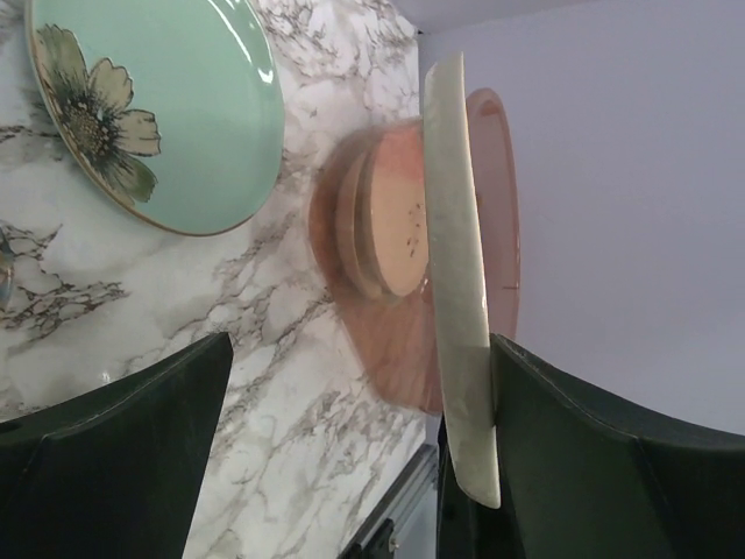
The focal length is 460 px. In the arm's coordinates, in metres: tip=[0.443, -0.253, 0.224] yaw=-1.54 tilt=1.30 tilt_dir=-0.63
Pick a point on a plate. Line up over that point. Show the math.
Plate: at (161, 92)
Going straight down, the gripper lands at: (356, 342)
Gap right in the picture ≈ 0.082 m (measured in the arm's xy plane; from this camera angle, the point appears left of the landing spot)
Gap up in the picture ≈ 0.146 m
Picture right, in the arm's axes = (cos(yaw), sin(yaw)) = (cos(-1.54), sin(-1.54)) = (0.031, -1.000)
Picture up, in the arm's axes = (-sin(yaw), cos(yaw)) = (1.000, 0.031)
Move = gap right × picture right + gap up × picture up = 0.082 × (0.031, -1.000) + 0.146 × (1.000, 0.031) = (0.149, -0.077) m
Target = tip + move = (0.443, -0.253) + (0.149, -0.077) = (0.592, -0.330) m
Distance to move = √(0.149² + (-0.077)²) = 0.168 m
Lined up before the move (within 0.02 m)? 0.168 ≥ 0.02, so no
